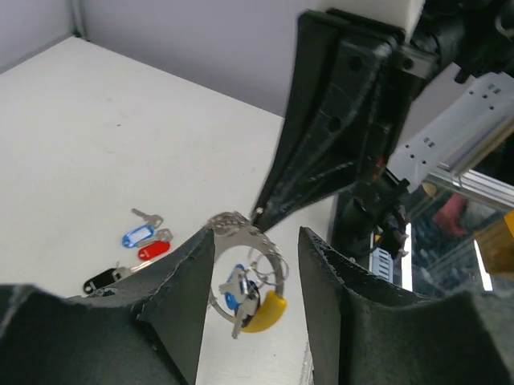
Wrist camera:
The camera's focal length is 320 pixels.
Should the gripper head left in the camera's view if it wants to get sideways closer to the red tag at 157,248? yes
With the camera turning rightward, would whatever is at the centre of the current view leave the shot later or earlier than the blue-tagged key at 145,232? later
